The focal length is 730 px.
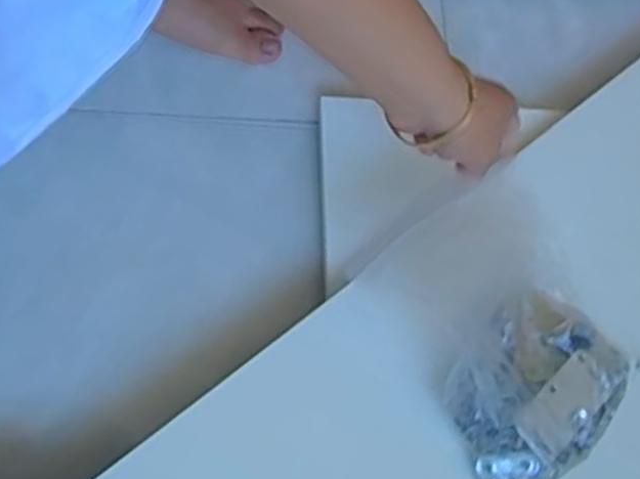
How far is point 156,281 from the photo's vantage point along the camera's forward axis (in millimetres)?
568

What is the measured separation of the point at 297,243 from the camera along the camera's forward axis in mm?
582

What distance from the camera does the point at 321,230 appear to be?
585 mm

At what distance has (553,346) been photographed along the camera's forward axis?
19.75 inches

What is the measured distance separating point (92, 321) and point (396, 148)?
0.875 ft

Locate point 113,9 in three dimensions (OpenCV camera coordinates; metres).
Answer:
(-0.123, -0.137, 0.436)

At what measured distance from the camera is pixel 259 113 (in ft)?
2.001

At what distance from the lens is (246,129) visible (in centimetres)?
60.5

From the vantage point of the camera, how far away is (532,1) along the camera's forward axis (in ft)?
2.260

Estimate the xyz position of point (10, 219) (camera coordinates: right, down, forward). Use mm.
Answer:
(-233, -16, 564)

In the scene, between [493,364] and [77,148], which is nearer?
[493,364]

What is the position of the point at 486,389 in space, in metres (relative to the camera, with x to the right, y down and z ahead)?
(0.113, 0.101, 0.496)

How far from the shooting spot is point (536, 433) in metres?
0.488

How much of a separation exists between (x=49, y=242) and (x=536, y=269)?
1.178 feet

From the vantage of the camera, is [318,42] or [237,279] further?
[237,279]

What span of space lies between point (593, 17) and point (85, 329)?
1.765 feet

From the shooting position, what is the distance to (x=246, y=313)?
0.569 meters

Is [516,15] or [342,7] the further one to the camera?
[516,15]

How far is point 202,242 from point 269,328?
3.37 inches

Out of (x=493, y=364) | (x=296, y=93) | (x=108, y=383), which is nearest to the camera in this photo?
(x=493, y=364)

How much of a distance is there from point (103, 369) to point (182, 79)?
23.9 cm

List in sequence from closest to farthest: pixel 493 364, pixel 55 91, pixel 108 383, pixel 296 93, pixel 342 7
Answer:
pixel 342 7
pixel 55 91
pixel 493 364
pixel 108 383
pixel 296 93

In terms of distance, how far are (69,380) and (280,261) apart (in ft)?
0.575
